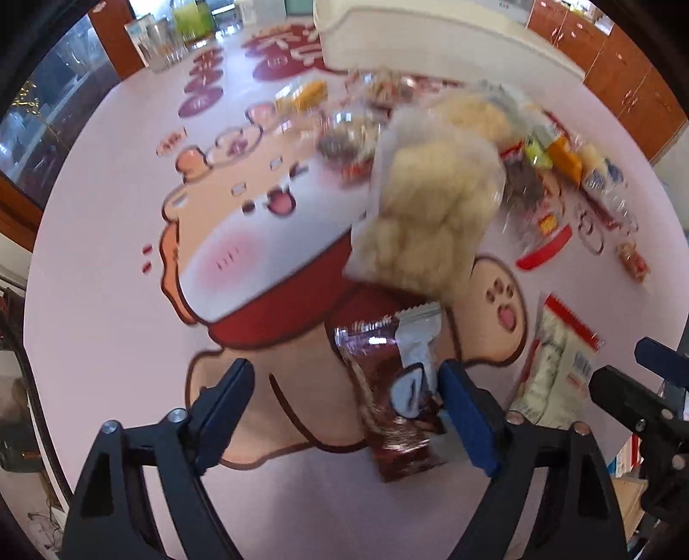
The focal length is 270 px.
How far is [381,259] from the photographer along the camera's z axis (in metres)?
0.119

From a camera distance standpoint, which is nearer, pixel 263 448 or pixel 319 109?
pixel 263 448

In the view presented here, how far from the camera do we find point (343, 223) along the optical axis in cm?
15.1

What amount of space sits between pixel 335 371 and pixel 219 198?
135 millimetres

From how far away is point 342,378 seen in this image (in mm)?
127

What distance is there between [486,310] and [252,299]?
0.431 feet

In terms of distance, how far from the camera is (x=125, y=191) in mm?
171

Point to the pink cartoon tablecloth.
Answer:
(108, 267)

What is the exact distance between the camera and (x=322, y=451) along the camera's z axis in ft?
0.381

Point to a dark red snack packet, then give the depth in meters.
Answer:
(388, 409), 0.113 meters

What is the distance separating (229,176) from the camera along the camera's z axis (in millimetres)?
166

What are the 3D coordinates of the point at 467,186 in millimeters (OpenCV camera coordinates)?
(61, -52, 112)

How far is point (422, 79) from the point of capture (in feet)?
0.673

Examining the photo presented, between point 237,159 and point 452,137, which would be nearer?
point 452,137

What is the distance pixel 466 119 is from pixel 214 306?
198mm

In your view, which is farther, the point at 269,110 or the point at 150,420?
the point at 269,110

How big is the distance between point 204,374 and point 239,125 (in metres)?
0.199

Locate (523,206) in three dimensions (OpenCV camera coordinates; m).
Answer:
(0.119, -0.056, 0.138)

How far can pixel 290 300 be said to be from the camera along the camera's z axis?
13.9cm
